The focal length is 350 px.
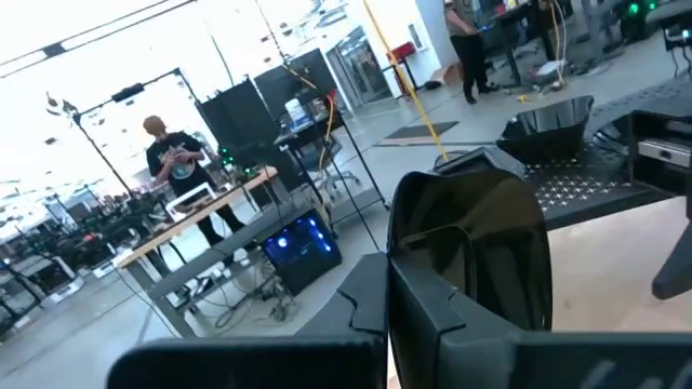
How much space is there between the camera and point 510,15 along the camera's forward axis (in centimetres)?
413.5

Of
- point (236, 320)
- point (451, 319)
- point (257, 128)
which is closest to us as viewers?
point (451, 319)

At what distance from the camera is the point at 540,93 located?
3.96m

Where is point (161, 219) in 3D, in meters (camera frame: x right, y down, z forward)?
(-1.536, 0.181, 2.854)

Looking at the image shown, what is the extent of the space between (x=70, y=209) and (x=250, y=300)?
2.60m

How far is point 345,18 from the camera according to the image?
5133mm

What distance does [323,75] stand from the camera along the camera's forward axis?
2716 millimetres

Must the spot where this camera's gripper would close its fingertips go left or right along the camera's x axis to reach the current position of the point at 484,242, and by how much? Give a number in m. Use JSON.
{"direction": "right", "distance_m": 0.040}

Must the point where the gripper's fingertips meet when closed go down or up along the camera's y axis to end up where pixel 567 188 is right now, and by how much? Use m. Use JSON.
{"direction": "up", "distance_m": 0.028}

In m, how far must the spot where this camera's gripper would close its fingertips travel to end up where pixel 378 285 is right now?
0.03

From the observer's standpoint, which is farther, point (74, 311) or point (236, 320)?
point (74, 311)

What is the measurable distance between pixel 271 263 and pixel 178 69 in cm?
265.7

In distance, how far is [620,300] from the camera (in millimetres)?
373

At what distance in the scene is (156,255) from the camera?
2937 millimetres

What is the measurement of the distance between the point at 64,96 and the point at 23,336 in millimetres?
3401

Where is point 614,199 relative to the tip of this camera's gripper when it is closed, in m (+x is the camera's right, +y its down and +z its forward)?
(0.203, -0.018, 0.168)

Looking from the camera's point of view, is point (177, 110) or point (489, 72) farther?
point (489, 72)

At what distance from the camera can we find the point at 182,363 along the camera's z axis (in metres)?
0.04

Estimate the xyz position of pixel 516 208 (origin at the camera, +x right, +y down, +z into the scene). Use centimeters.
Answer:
(6.2, 0.4, 13.0)

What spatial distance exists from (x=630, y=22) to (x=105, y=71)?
5621 mm

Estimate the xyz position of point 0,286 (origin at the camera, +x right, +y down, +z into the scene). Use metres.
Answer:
(-4.336, 1.110, 4.321)

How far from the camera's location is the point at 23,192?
12.187 feet

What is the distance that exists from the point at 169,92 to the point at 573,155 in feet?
13.60

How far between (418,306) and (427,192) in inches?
2.08

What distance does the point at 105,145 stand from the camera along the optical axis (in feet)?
12.00

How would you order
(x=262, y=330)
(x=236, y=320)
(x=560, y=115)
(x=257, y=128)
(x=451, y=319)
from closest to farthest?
(x=451, y=319), (x=560, y=115), (x=262, y=330), (x=236, y=320), (x=257, y=128)

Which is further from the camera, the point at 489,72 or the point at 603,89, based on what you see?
the point at 489,72
